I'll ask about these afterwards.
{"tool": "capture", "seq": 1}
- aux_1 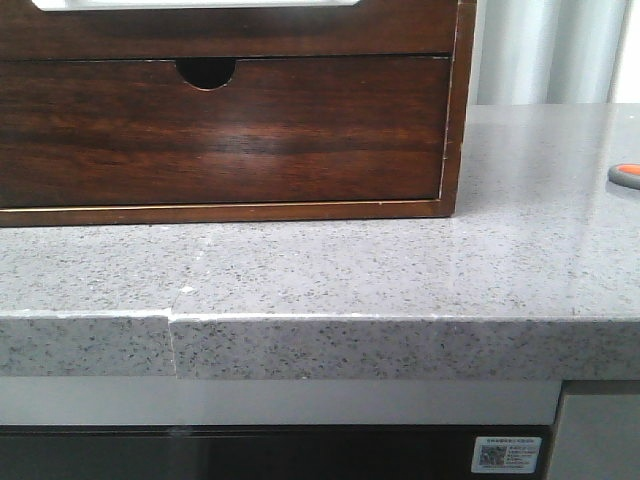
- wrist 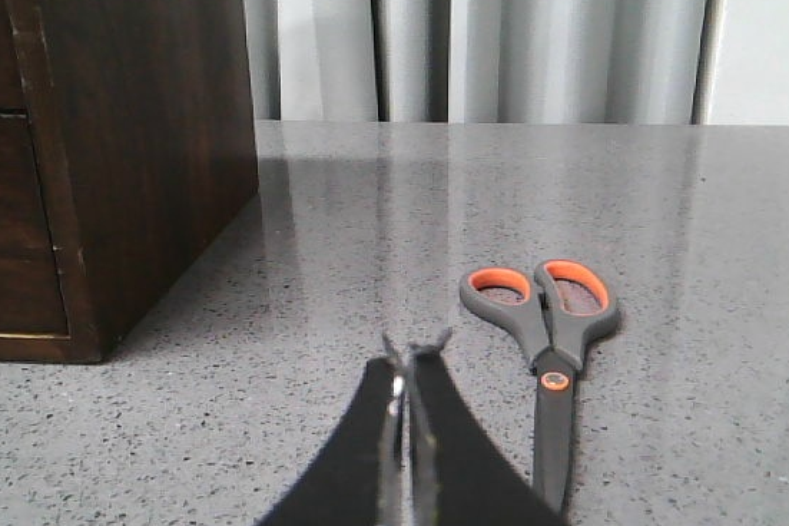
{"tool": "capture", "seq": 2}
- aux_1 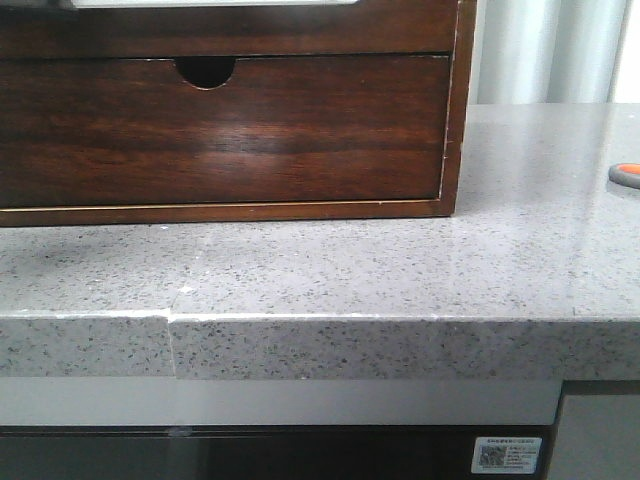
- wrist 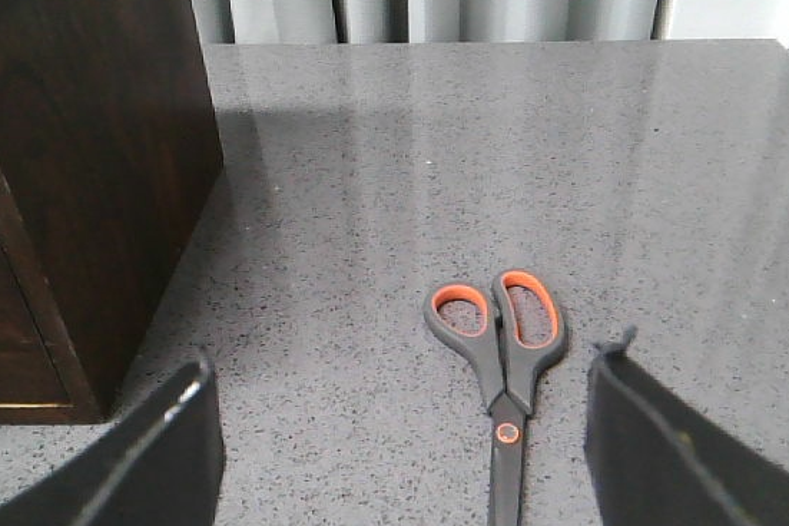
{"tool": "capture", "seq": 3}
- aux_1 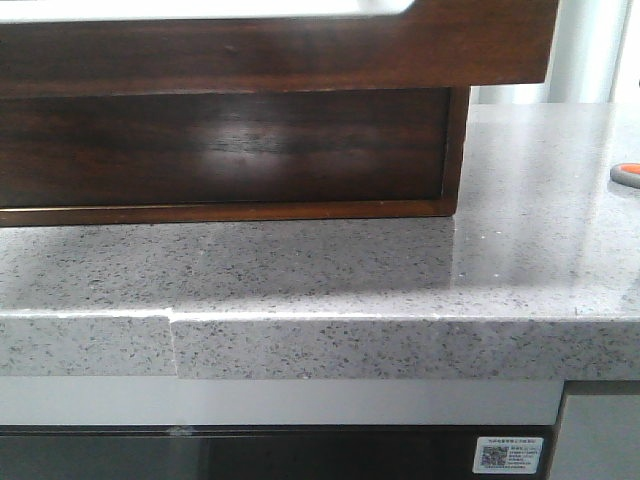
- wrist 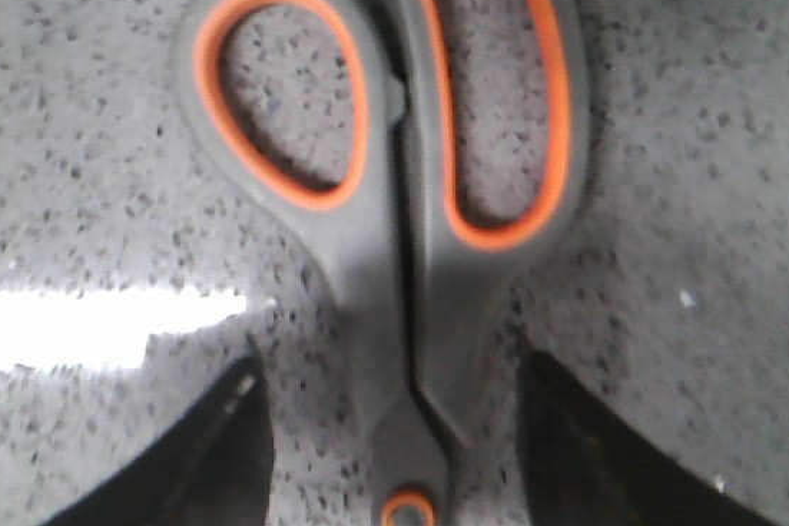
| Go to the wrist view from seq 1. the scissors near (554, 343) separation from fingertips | 20.5 cm |
